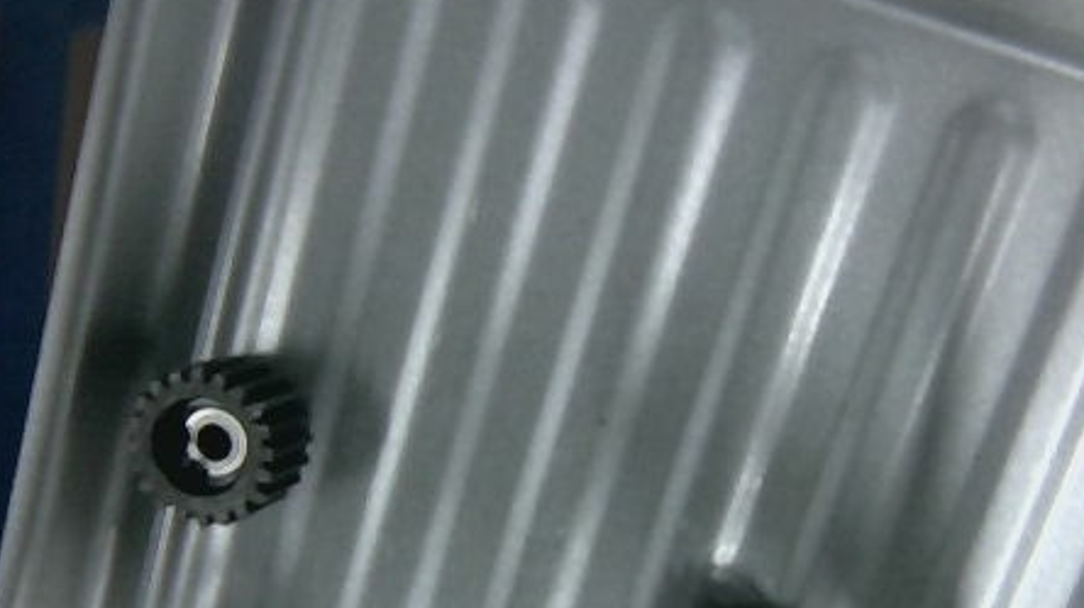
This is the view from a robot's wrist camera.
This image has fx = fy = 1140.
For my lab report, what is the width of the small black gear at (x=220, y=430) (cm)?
About 2.2 centimeters
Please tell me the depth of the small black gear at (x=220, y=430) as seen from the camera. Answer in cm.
About 15.2 centimeters
